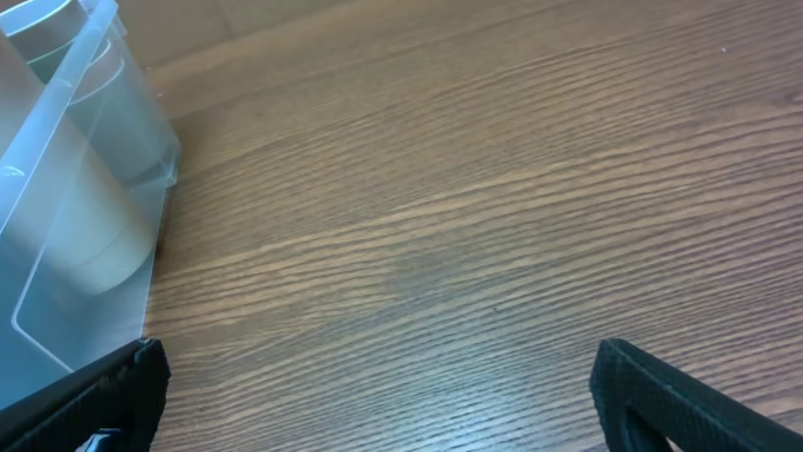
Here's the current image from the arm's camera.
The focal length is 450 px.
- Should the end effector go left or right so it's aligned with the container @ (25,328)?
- Left.
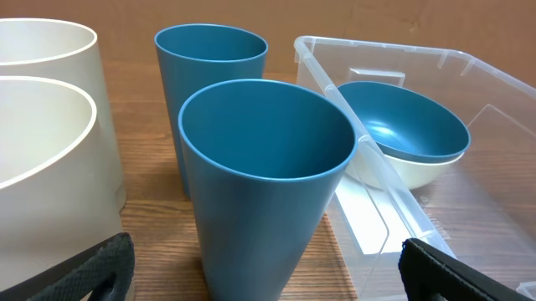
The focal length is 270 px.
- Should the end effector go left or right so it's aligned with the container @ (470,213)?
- Right.
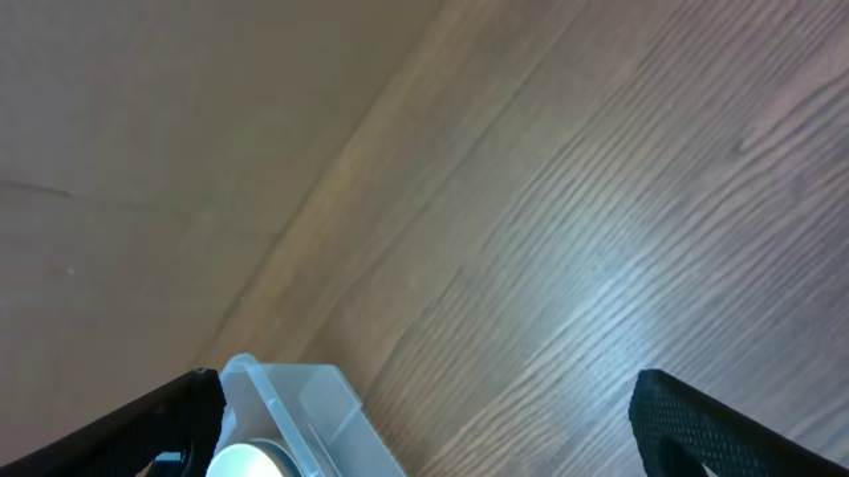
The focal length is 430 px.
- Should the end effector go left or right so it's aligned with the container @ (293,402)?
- Left.
